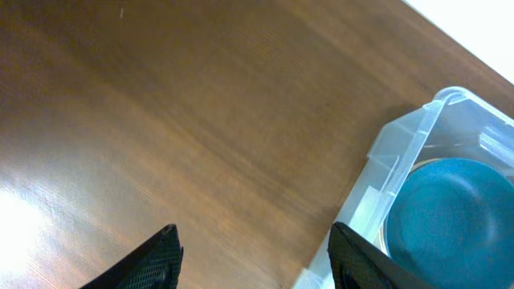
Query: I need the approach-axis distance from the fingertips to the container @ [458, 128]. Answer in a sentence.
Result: Counting only the direction the gripper points, the container @ [458, 128] is ahead of the jaw tips by 10.3 inches.
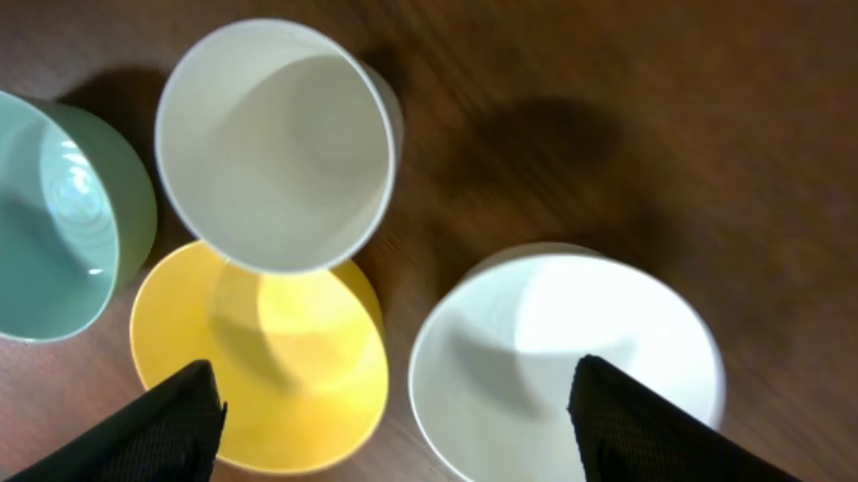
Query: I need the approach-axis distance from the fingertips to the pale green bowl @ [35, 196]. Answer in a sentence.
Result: Counting only the direction the gripper points, the pale green bowl @ [35, 196] is ahead of the jaw tips by 6.7 inches.
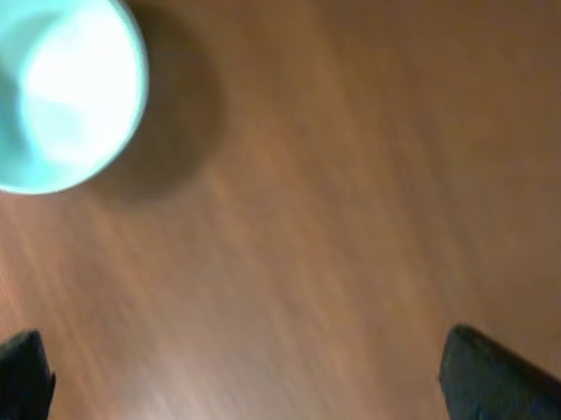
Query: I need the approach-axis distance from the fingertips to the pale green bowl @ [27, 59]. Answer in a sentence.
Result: Counting only the direction the gripper points, the pale green bowl @ [27, 59] is ahead of the jaw tips by 8.9 inches.
